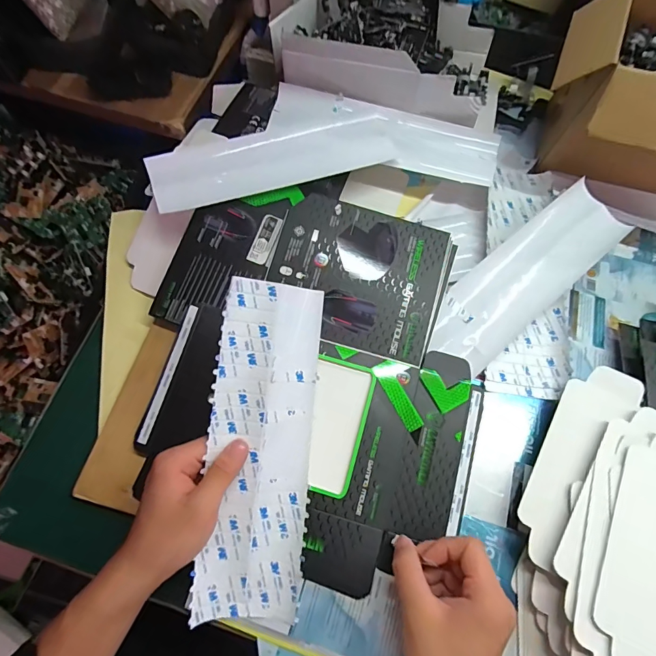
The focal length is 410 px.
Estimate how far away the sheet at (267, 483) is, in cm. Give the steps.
Edges: (279, 284), (241, 618)
True span ≈ 28.8 cm
Span in the image = sqrt((279 - 241)^2 + (618 - 284)^2) = 336 px
Depth = focal length * true span / span in the image = 410 * 28.8 / 336 = 35.1 cm
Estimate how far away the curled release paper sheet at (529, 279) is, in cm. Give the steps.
Edges: (429, 351), (594, 198)
True span ≈ 24.7 cm
Span in the image = sqrt((594 - 429)^2 + (351 - 198)^2) = 225 px
Depth = focal length * true span / span in the image = 410 * 24.7 / 225 = 45.0 cm
